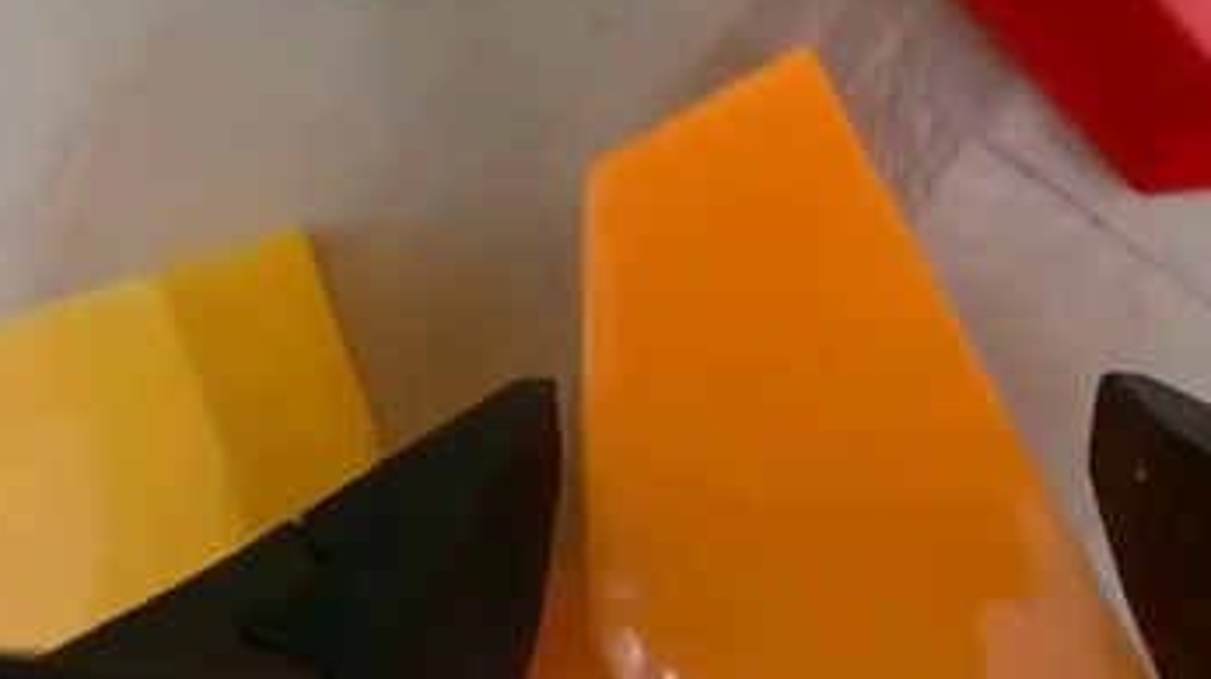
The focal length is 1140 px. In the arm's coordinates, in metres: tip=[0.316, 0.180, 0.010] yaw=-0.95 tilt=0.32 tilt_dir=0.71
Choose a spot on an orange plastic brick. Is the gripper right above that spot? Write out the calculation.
Orange plastic brick: at (792, 463)
Spot straight below the gripper: (821, 422)
Error right in the picture ≈ -0.004 m
Error up in the picture ≈ 0.002 m
Picture right, in the arm's axes = (cos(yaw), sin(yaw)) = (cos(-0.95), sin(-0.95)) = (0.582, -0.813)
Picture up, in the arm's axes = (-sin(yaw), cos(yaw)) = (0.813, 0.582)
Move = error right × picture right + error up × picture up = -0.004 × (0.582, -0.813) + 0.002 × (0.813, 0.582) = (-0.001, 0.004) m
Goal = tip + move = (0.316, 0.180) + (-0.001, 0.004) = (0.315, 0.184) m
Length of the move = √((-0.001)² + 0.004²) = 0.004 m
Lined up (within 0.02 m)? 0.004 < 0.02, so yes
